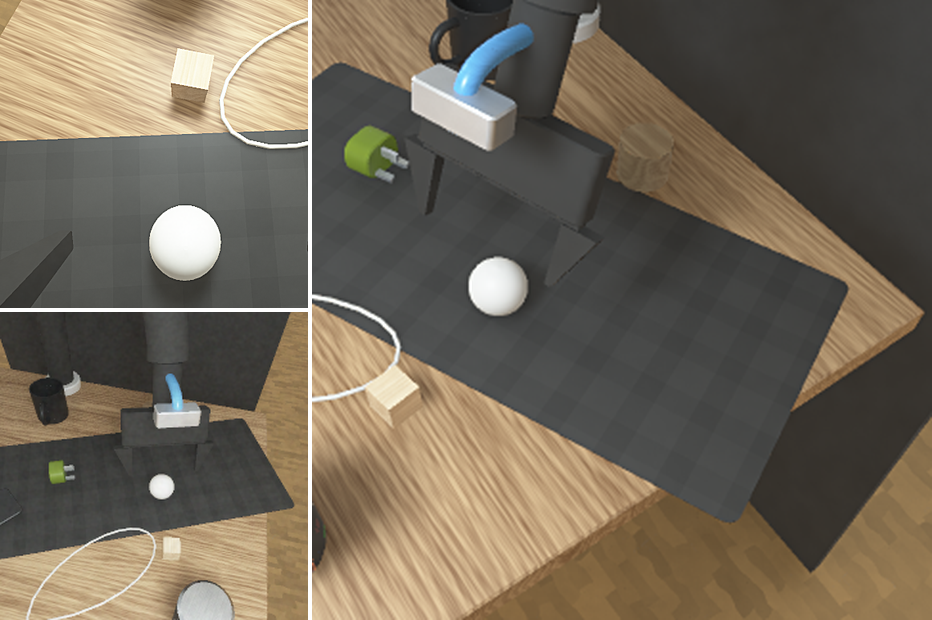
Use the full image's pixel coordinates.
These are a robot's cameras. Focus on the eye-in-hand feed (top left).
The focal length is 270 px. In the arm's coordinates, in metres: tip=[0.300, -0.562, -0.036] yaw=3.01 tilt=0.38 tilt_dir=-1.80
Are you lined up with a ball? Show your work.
Ball: pixel (185, 242)
Spot straight below the gripper: (188, 231)
Offset right in the picture: about -0.002 m
Offset up in the picture: about -0.006 m
Picture right, in the arm's axes = (cos(yaw), sin(yaw)) = (cos(3.01), sin(3.01)) = (-0.991, 0.131)
Picture up, in the arm's axes = (-sin(yaw), cos(yaw)) = (-0.131, -0.991)
Move = offset right * picture right + offset up * picture up = -0.002 * (-0.991, 0.131) + (-0.006) * (-0.131, -0.991) = (0.003, 0.006) m
Goal = tip + move = (0.300, -0.562) + (0.003, 0.006) = (0.303, -0.556) m
Length of the move = sqrt(0.003^2 + 0.006^2) = 0.007 m
Lined up (within 0.02 m)? 0.007 < 0.02, so yes
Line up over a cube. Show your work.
Cube: pixel (191, 75)
Spot straight below the gripper: (188, 231)
Offset right in the picture: about 0.002 m
Offset up in the picture: about 0.105 m
Picture right, in the arm's axes = (cos(yaw), sin(yaw)) = (cos(3.01), sin(3.01)) = (-0.991, 0.131)
Picture up, in the arm's axes = (-sin(yaw), cos(yaw)) = (-0.131, -0.991)
Move = offset right * picture right + offset up * picture up = 0.002 * (-0.991, 0.131) + 0.105 * (-0.131, -0.991) = (-0.016, -0.104) m
Goal = tip + move = (0.300, -0.562) + (-0.016, -0.104) = (0.284, -0.666) m
Length of the move = sqrt((-0.016)^2 + (-0.104)^2) = 0.105 m
Already lined up (within 0.02 m)? 0.105 >= 0.02, so no
